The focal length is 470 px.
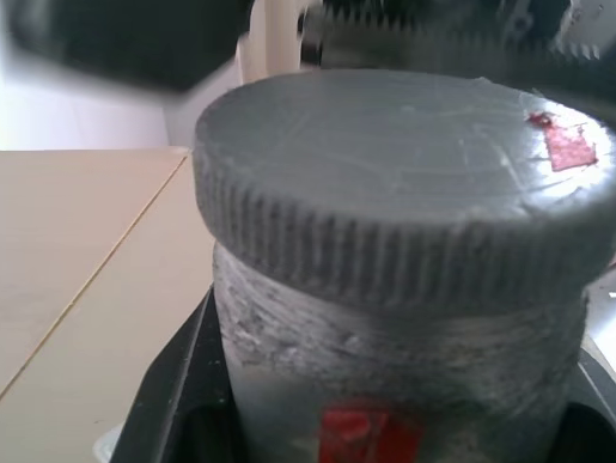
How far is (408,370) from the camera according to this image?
0.054 m

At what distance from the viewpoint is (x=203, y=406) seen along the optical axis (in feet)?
0.194

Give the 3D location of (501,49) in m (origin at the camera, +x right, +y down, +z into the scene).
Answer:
(0.038, -0.036, 0.093)

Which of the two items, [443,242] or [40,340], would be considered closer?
[443,242]

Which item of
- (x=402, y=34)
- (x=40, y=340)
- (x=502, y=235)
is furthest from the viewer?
(x=40, y=340)

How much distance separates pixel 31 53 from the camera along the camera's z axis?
0.076 metres

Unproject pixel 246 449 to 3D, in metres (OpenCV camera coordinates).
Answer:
(-0.008, 0.030, 0.063)

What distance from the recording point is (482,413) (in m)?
0.055

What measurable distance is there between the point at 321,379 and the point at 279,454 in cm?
1.4

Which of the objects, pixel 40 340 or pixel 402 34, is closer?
pixel 402 34

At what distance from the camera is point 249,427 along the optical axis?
0.061 m

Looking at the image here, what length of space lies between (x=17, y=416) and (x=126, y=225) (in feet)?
0.880

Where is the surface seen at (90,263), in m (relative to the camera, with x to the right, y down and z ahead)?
(-0.209, 0.031, 0.452)

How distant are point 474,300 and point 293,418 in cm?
2.6

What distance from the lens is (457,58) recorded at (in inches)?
3.75

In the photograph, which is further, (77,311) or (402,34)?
(77,311)

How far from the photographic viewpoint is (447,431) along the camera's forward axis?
55 millimetres

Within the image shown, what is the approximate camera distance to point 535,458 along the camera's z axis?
0.061m

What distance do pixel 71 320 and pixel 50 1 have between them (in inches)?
14.03

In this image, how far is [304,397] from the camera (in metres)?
0.055

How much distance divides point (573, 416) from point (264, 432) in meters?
0.041

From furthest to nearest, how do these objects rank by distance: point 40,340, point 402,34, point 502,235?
1. point 40,340
2. point 402,34
3. point 502,235

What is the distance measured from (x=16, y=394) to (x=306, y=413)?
32.6cm
